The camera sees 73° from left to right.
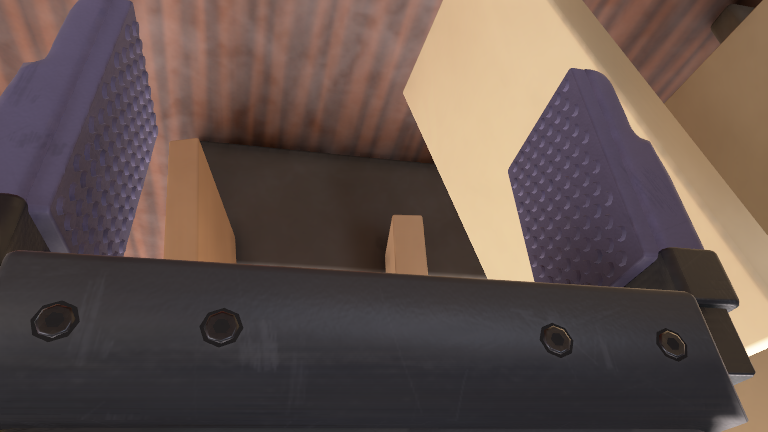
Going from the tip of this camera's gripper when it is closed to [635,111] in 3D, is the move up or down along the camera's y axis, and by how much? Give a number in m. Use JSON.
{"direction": "up", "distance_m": 0.030}

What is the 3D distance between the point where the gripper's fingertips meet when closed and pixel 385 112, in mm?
669

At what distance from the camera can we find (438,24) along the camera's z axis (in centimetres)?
45.9

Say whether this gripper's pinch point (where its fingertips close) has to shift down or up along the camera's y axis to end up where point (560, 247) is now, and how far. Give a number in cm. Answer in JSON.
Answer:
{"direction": "down", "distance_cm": 3.5}

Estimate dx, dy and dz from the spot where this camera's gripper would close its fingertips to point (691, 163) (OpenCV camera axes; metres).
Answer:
(0.169, 0.001, 0.148)

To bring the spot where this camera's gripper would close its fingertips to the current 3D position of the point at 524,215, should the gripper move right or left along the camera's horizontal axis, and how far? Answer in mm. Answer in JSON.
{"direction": "right", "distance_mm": 44}

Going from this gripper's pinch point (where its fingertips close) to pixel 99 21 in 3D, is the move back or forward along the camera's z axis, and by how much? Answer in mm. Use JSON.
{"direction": "back", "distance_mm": 31}

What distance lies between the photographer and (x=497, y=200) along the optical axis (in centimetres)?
40.5

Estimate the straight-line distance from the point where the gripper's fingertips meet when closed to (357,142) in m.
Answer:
0.712

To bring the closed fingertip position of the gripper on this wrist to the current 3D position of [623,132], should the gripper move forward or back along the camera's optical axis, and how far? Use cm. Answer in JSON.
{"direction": "back", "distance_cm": 1.7}

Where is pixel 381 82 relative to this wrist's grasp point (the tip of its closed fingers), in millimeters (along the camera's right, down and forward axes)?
(3, -160, 610)

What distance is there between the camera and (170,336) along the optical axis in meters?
0.060

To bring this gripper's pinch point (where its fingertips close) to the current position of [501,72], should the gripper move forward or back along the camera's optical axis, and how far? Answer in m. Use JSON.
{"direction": "forward", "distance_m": 0.259}

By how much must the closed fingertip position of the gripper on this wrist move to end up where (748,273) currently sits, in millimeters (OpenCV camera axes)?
(174, 55, 113)

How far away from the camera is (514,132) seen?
380 mm

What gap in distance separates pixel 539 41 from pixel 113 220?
0.315 m

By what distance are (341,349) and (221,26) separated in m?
0.671

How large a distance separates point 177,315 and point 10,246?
0.090 feet

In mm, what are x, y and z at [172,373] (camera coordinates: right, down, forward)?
(-23, 17, 58)

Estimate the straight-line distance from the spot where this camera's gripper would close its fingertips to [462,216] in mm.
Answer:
333
